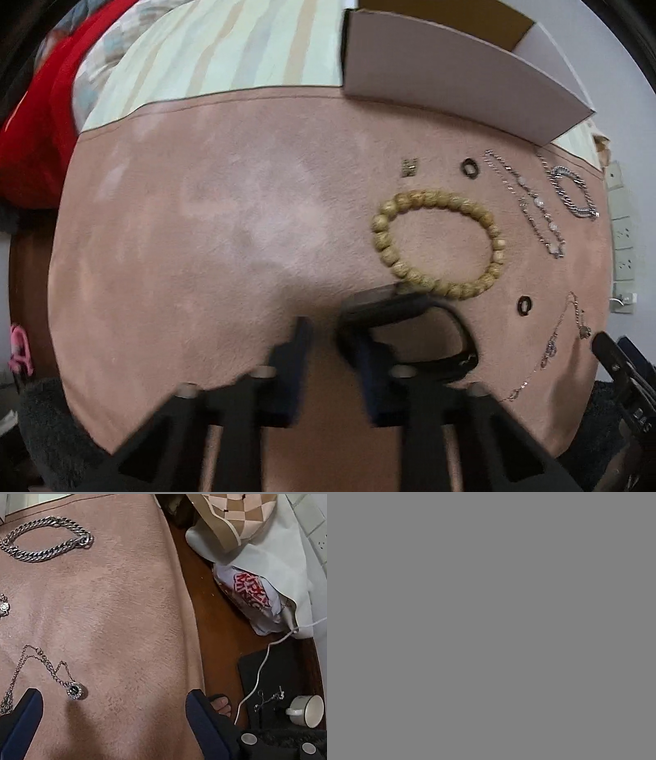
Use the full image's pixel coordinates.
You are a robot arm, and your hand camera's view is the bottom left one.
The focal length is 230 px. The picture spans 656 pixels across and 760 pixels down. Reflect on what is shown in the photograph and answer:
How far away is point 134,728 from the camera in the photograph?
14.0 centimetres

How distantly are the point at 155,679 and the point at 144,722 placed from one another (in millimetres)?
30

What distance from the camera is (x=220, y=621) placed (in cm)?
64.3

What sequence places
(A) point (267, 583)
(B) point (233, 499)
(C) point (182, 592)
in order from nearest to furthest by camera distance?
(C) point (182, 592)
(A) point (267, 583)
(B) point (233, 499)

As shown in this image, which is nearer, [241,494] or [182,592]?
[182,592]

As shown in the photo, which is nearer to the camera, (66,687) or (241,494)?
(66,687)

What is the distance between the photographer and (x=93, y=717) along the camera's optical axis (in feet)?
0.448

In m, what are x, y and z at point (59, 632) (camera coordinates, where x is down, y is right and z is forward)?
(0.003, -0.071, 0.146)

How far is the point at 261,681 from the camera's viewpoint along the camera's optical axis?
0.594 meters

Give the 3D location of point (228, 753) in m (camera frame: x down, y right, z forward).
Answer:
(0.043, 0.025, 0.069)

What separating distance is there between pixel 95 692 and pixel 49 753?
0.057 meters

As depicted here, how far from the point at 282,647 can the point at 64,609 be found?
0.654m

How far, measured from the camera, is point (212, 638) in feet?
2.061

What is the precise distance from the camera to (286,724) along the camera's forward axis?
57.2 centimetres

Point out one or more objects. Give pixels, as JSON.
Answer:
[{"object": "pendant necklace", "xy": [76, 690]}]

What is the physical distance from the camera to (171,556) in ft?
0.624

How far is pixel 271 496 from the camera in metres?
0.468

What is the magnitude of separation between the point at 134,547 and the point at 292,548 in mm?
539
